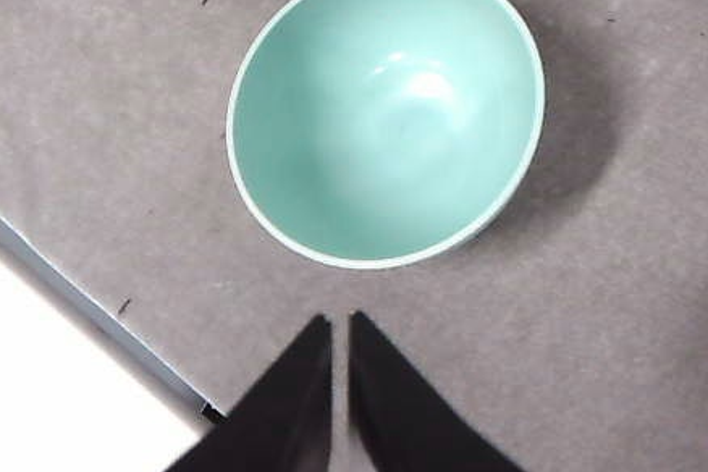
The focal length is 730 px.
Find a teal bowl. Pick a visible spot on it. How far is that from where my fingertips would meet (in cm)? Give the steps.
Where the fingertips would meet: pixel (341, 337), depth ≈ 12.3 cm
Teal bowl: pixel (385, 112), depth ≈ 32.1 cm
Forward = object depth − fingertip depth = 32.1 − 12.3 = 19.8 cm
Right of the fingertips ≈ 2.1 cm
Down from the fingertips ≈ -5.2 cm
Straight-line distance = √(forward² + right² + down²) = √(19.8² + 2.1² + (-5.2)²) = 20.6 cm
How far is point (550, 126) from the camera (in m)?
0.30
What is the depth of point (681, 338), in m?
0.26
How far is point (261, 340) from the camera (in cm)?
31.3
